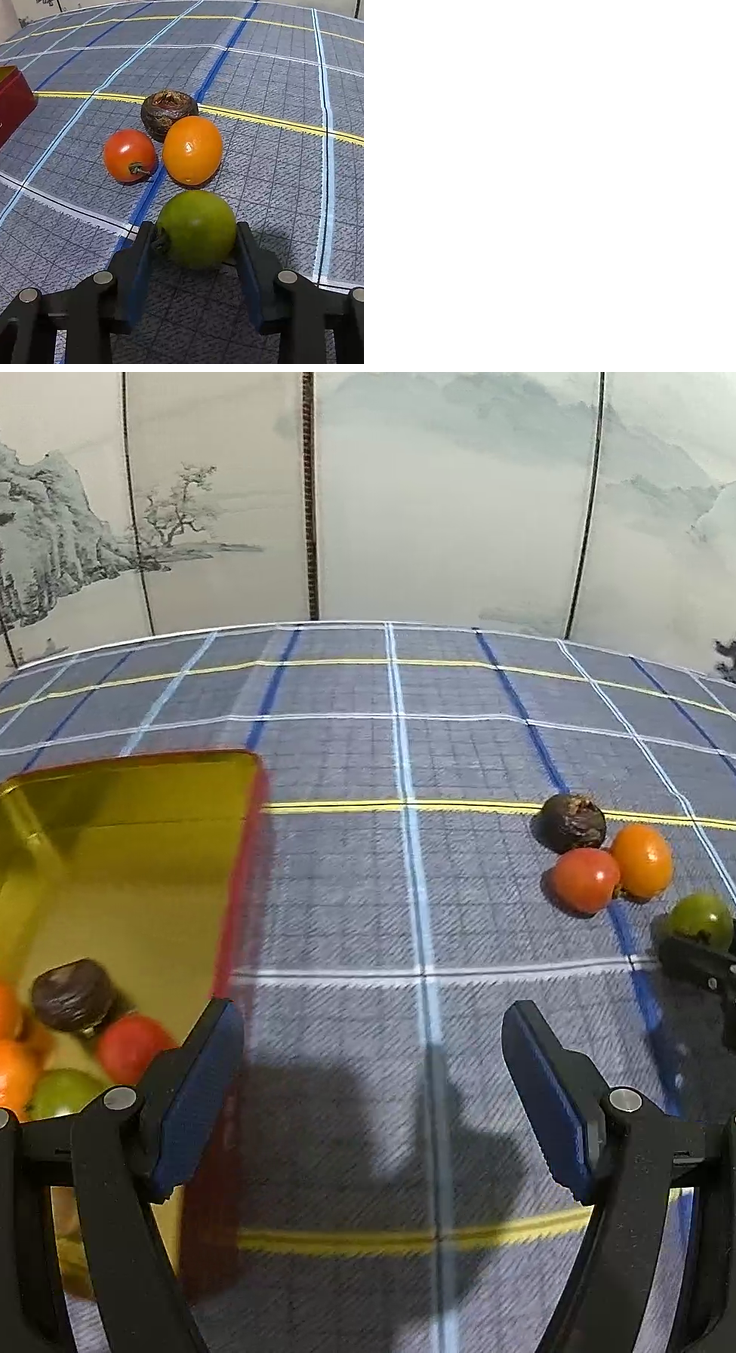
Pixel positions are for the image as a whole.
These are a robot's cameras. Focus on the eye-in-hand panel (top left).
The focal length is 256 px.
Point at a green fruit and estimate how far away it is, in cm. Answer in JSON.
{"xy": [197, 229], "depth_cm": 9.8}
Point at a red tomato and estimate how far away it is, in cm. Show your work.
Position in the image: (129, 154)
Opposite edges: (123, 129), (136, 183)
Apparent size = √((136 - 123)² + (183 - 129)²) = 56 px
Actual size ≈ 3.3 cm
Depth = focal length × actual size / apparent size = 256 × 3.3 / 56 = 15.1 cm
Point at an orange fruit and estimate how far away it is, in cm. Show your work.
Position in the image: (192, 150)
Opposite edges: (163, 144), (221, 158)
Apparent size = √((221 - 163)² + (158 - 144)²) = 60 px
Actual size ≈ 3.2 cm
Depth = focal length × actual size / apparent size = 256 × 3.2 / 60 = 13.7 cm
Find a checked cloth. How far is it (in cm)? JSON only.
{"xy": [361, 113], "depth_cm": 17.7}
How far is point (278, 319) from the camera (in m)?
0.06
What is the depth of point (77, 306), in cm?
6.0
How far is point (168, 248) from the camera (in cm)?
10.2
